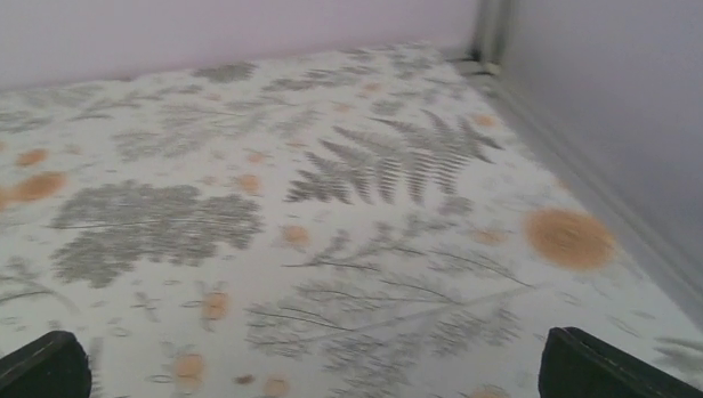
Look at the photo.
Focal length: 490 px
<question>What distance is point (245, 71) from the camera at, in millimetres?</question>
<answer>435 mm</answer>
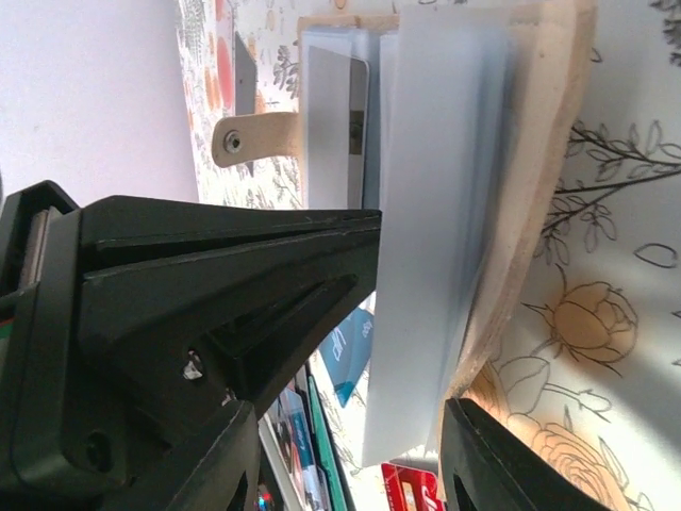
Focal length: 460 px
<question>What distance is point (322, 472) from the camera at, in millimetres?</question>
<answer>285 mm</answer>
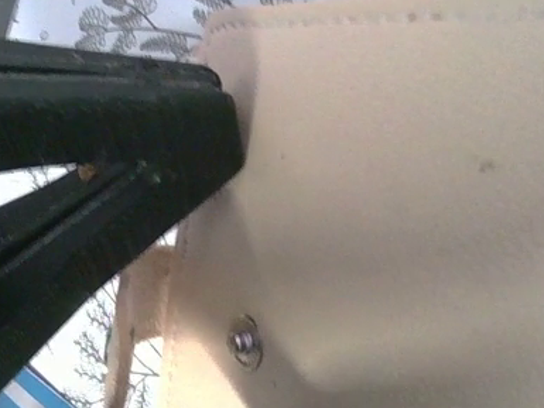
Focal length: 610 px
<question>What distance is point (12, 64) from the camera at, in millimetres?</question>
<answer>82 mm</answer>
